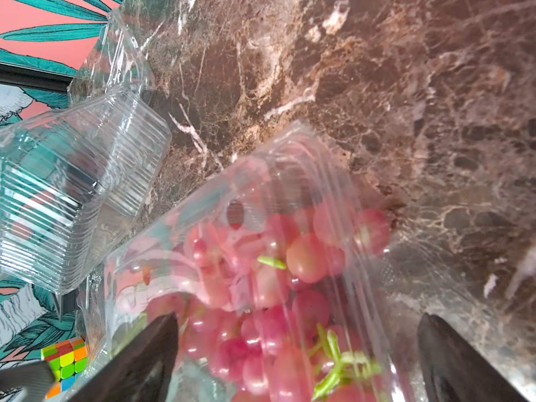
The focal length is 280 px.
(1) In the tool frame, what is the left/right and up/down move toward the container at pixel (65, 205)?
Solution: Shift 16.1 cm to the left and 2.1 cm down.
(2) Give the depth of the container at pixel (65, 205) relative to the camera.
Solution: 19.6 cm from the camera.
